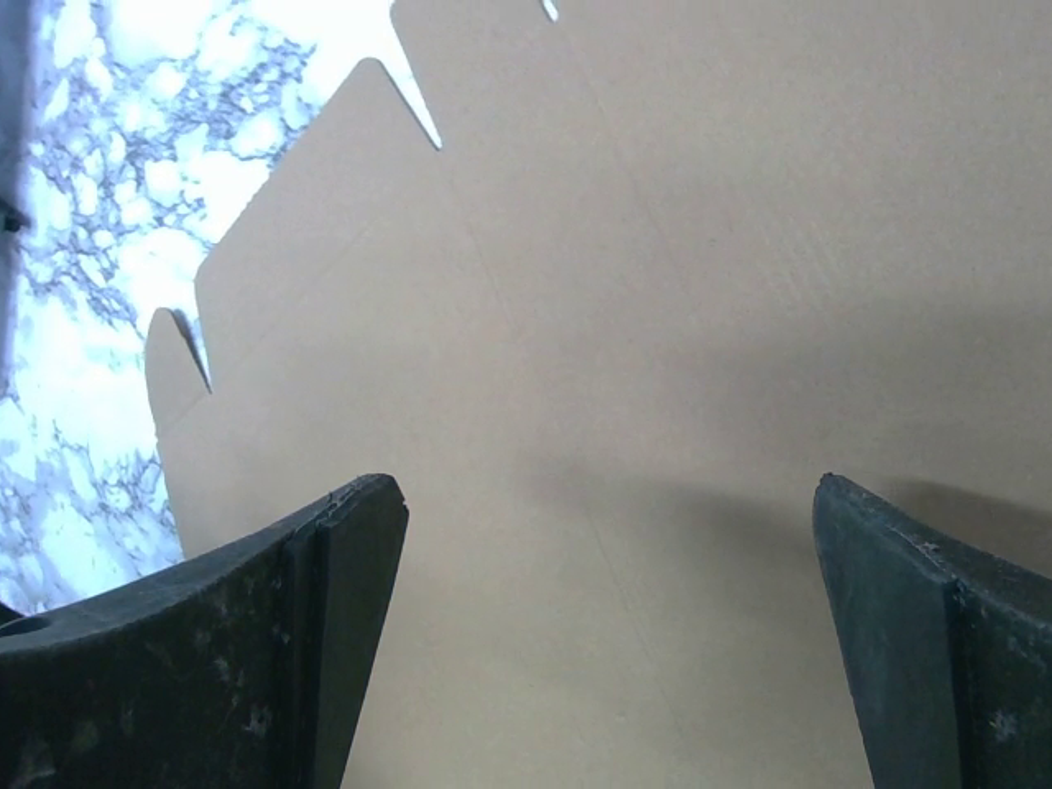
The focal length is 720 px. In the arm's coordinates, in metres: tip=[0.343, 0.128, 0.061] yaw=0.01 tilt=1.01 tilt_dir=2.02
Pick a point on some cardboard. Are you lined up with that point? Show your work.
Cardboard: at (885, 242)
Spot straight below the gripper: (715, 469)
Gap right in the picture ≈ 0.046 m
Gap up in the picture ≈ 0.054 m
Picture right, in the arm's axes = (cos(yaw), sin(yaw)) = (cos(0.01), sin(0.01)) = (1.000, 0.010)
Picture up, in the arm's axes = (-sin(yaw), cos(yaw)) = (-0.010, 1.000)
Move = gap right * picture right + gap up * picture up = 0.046 * (1.000, 0.010) + 0.054 * (-0.010, 1.000) = (0.045, 0.054) m
Goal = tip + move = (0.343, 0.128) + (0.045, 0.054) = (0.388, 0.182) m
Length of the move = sqrt(0.045^2 + 0.054^2) = 0.070 m
Lined up (within 0.02 m)? 0.070 >= 0.02, so no
